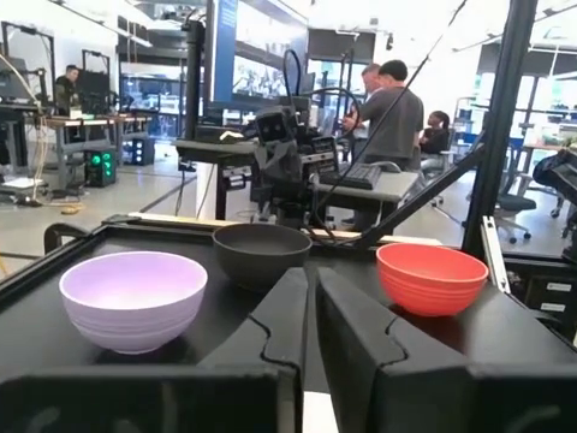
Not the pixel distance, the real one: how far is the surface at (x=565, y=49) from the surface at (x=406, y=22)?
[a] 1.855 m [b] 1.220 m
a
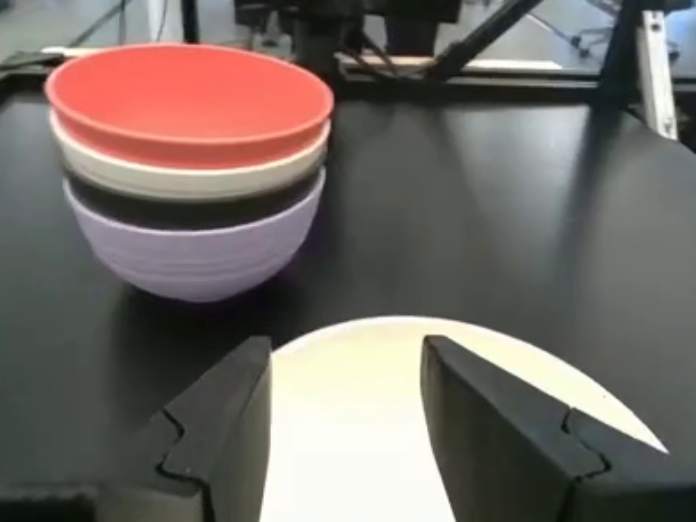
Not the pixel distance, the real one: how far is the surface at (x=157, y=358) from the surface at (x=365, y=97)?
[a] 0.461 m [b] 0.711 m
a
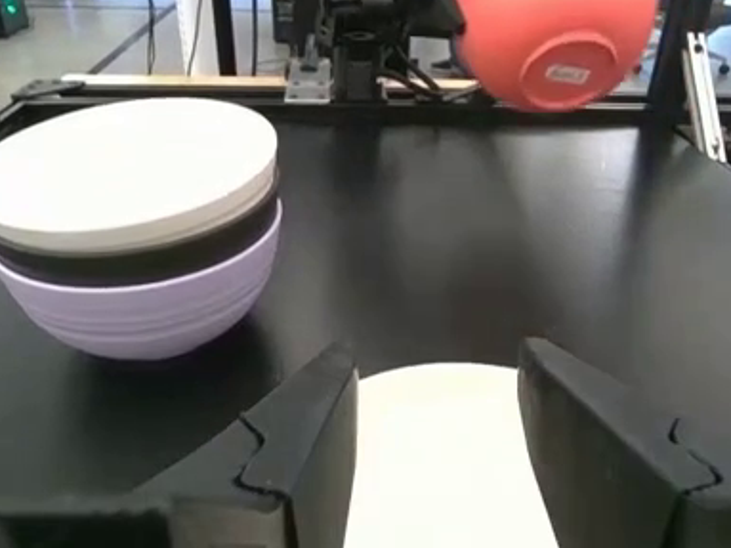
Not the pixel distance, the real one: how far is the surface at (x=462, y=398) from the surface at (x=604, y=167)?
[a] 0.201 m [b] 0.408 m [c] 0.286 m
b
